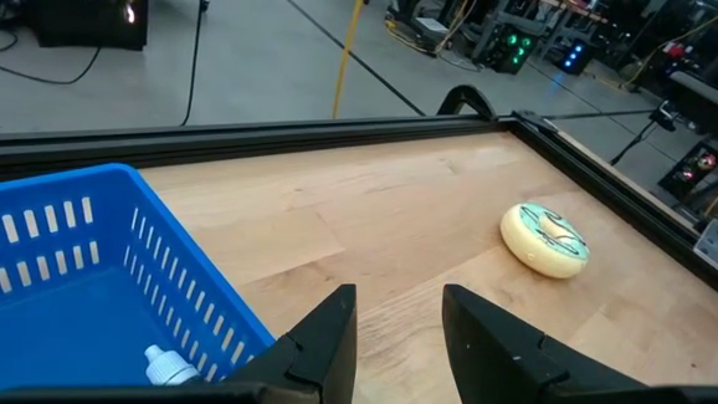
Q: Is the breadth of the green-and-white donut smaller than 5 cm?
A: no
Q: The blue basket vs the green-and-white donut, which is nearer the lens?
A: blue basket
